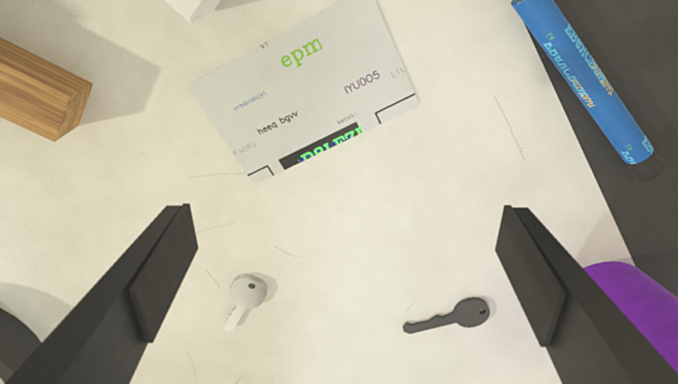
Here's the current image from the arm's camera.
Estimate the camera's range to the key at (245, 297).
~24.3 centimeters.

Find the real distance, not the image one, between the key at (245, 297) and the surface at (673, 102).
~22.8 centimeters.

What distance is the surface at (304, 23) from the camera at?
~18.1 centimeters.

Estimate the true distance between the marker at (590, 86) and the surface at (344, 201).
~11.8 centimeters.

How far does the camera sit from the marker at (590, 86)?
~18.5 centimeters.

